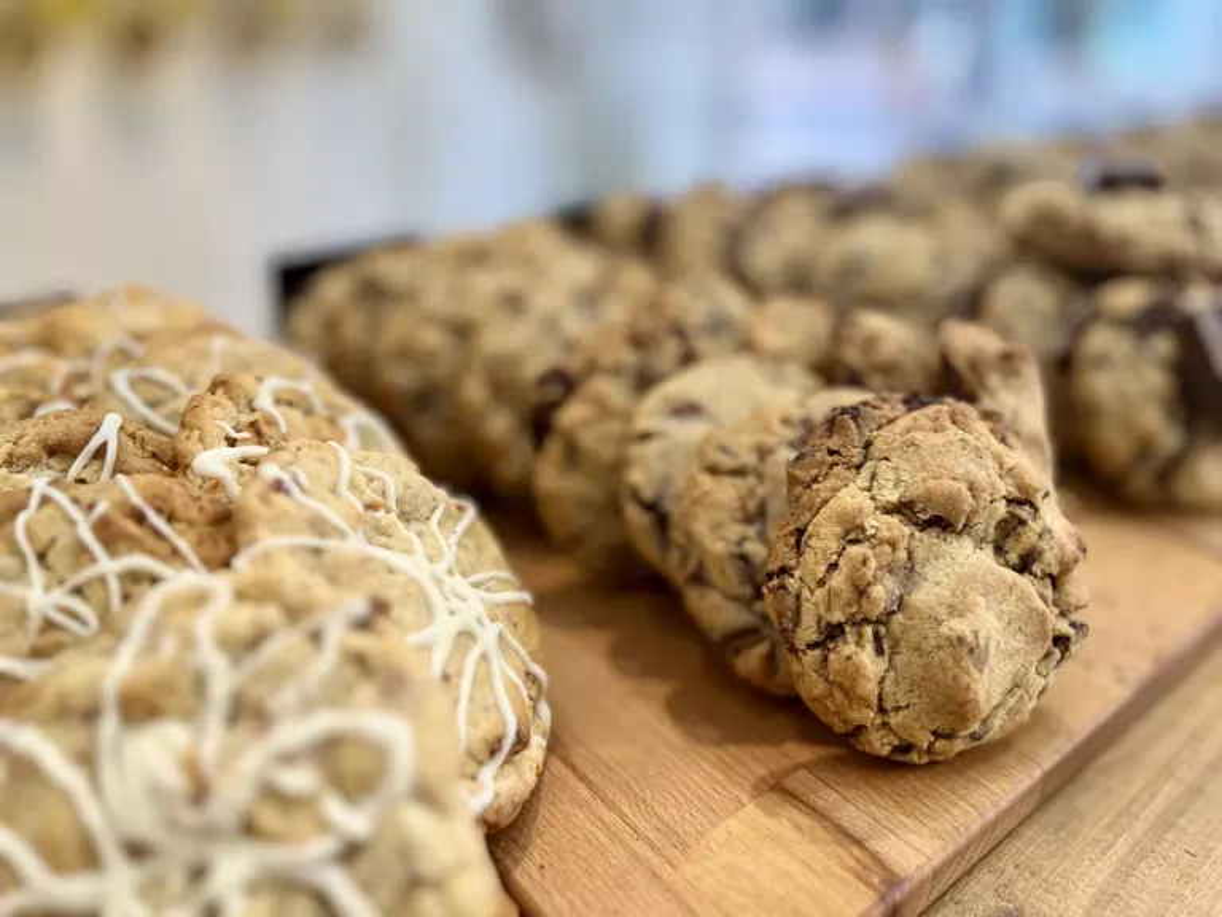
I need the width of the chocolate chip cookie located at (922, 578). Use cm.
about 7.1 cm
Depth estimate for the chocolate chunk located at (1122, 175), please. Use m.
about 0.519 m
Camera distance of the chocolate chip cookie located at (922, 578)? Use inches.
about 13.9 in
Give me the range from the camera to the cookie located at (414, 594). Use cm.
about 32.8 cm
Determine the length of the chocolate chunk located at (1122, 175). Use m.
about 0.027 m
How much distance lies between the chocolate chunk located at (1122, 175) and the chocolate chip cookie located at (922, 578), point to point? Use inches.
about 8.9 in
